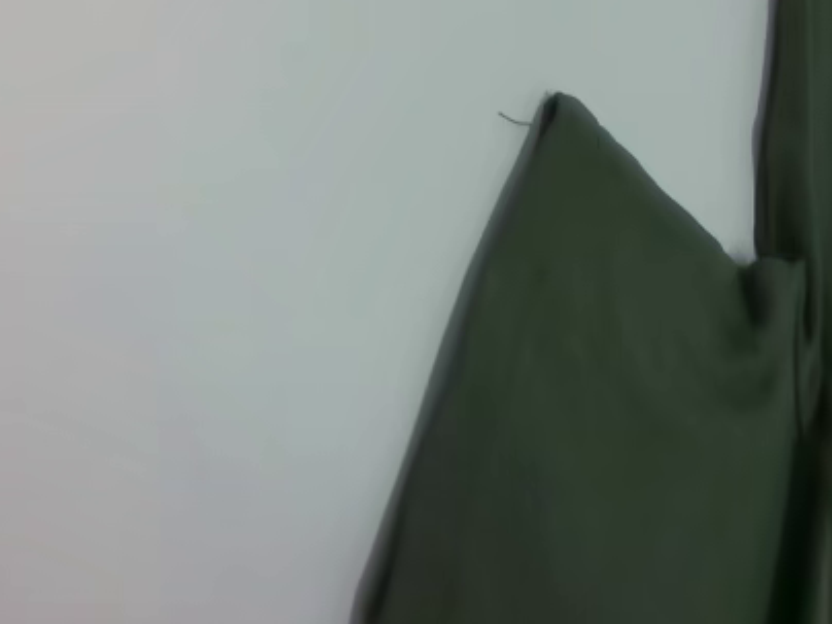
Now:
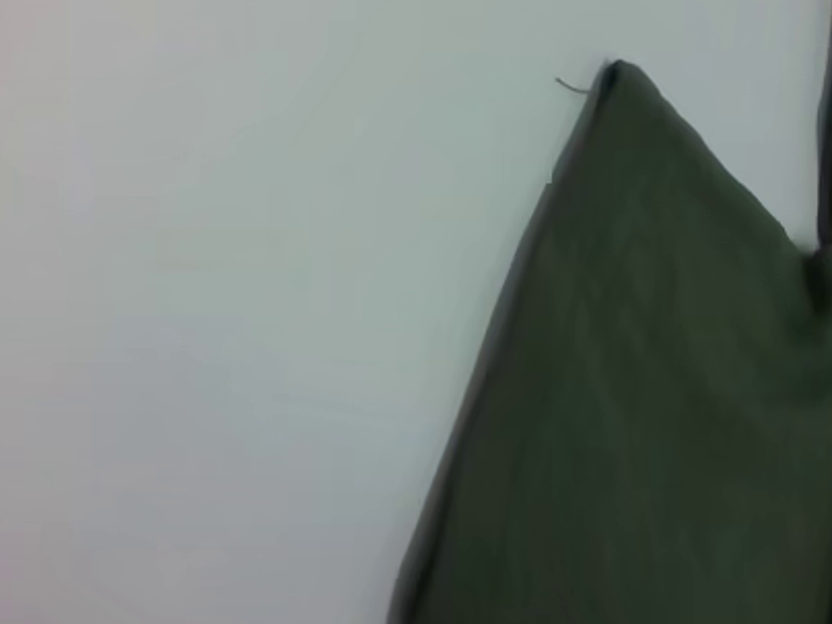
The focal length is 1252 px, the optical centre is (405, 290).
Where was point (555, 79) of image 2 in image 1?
[497, 113]
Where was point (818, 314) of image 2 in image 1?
[754, 323]
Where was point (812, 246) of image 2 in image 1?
[748, 258]
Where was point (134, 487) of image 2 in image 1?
[112, 513]
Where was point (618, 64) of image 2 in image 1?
[558, 97]
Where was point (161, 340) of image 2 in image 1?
[133, 377]
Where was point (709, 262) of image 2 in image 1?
[648, 280]
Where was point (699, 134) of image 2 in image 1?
[637, 159]
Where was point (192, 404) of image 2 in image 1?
[163, 435]
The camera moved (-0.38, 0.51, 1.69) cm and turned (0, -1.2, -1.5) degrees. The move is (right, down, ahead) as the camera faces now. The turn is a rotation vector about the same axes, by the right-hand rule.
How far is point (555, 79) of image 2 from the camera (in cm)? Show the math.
Same point in image 1: (497, 113)
Lens distortion: small
Without the rotation = (497, 113) rotated by (0, 1.2, 1.5) degrees = (528, 115)
Disparity in y = 115 - 79 = 36 px
Pixels from centre = 115 - 290 = -175 px
Depth = (focal length * move down - pixels from centre * move ahead) / disparity = (1252 * 0.51 - (-175) * 1.69) / 36 = (638.52 - (-295.75)) / 36 = 934.27 / 36 = 26.0 cm
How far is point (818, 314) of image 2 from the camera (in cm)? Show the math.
Same point in image 1: (754, 323)
Lens distortion: small
Without the rotation = (754, 323) rotated by (0, 1.2, 1.5) degrees = (781, 333)
Disparity in x = 781 - 818 = -37 px
Pixels from centre = 781 - 405 = 376 px
Depth = (focal length * move right - pixels from centre * move ahead) / disparity = (1252 * (-0.38) - 376 * 1.69) / (-37) = (-475.76 - 635.44) / (-37) = -1111.2 / (-37) = 30.0 cm
